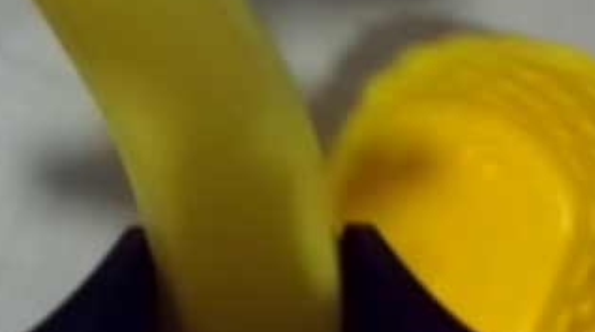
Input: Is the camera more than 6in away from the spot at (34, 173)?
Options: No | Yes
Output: Yes
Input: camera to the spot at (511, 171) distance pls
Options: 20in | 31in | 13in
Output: 13in
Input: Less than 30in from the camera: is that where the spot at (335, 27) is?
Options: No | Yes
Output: Yes
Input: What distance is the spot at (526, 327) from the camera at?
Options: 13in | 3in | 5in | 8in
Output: 13in
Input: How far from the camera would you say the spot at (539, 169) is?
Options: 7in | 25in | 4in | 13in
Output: 13in
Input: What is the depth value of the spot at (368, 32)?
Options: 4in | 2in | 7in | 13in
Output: 13in
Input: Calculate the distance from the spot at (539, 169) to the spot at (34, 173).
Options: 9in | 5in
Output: 9in
